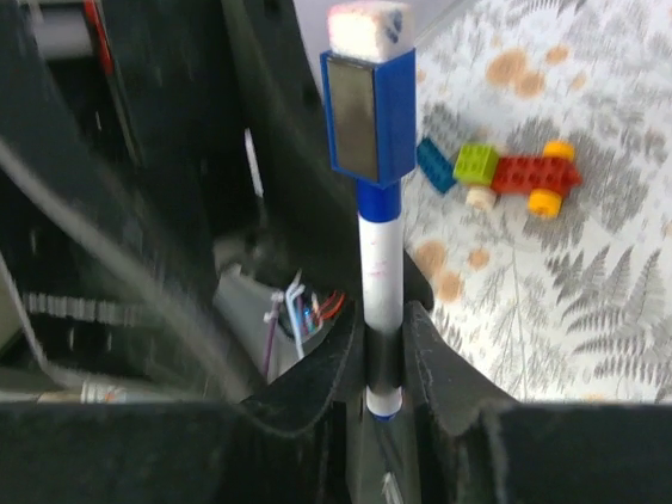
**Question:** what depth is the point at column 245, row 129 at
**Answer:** It's 183 mm away.

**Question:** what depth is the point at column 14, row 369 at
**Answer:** It's 2181 mm away.

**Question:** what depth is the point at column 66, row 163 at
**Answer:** It's 127 mm away.

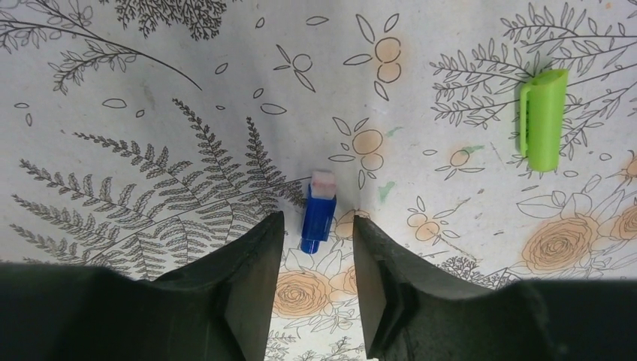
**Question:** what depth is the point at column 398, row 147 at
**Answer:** It's 138 mm away.

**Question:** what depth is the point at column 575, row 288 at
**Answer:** It's 34 mm away.

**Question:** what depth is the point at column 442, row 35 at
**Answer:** It's 116 mm away.

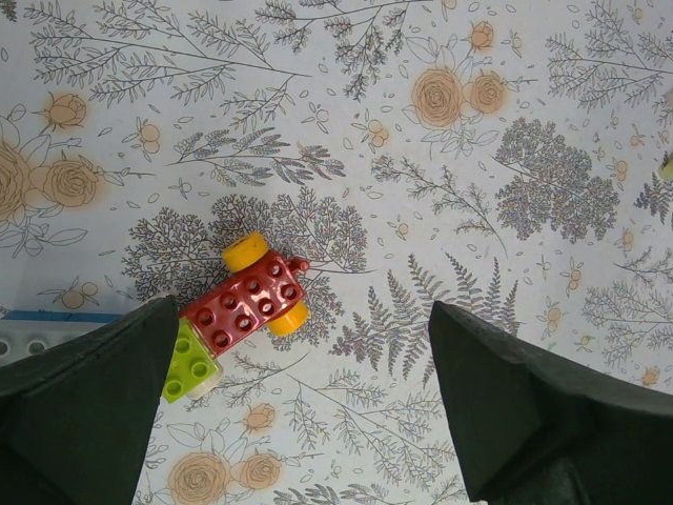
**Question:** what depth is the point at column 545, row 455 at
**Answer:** It's 80 mm away.

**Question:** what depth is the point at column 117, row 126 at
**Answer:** It's 250 mm away.

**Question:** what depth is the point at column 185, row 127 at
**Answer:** It's 262 mm away.

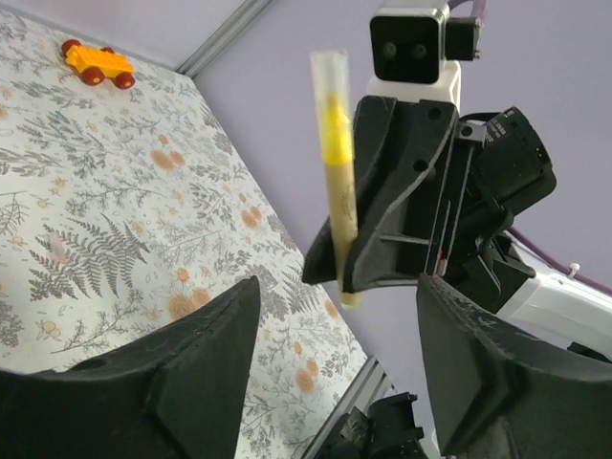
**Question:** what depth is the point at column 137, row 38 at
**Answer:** It's 794 mm away.

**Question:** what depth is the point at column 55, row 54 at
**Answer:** It's 614 mm away.

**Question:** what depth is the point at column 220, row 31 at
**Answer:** It's 881 mm away.

